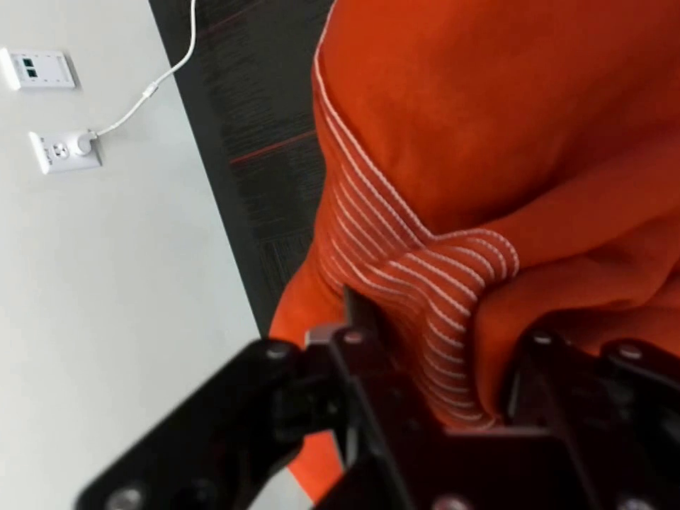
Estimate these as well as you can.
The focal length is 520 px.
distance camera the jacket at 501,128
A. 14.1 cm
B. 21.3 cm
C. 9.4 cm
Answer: A
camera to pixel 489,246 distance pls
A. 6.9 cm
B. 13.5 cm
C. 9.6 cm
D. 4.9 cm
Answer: B
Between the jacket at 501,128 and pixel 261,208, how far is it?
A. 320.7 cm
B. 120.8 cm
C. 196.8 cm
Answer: B
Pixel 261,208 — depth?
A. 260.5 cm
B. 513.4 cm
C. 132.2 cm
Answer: C
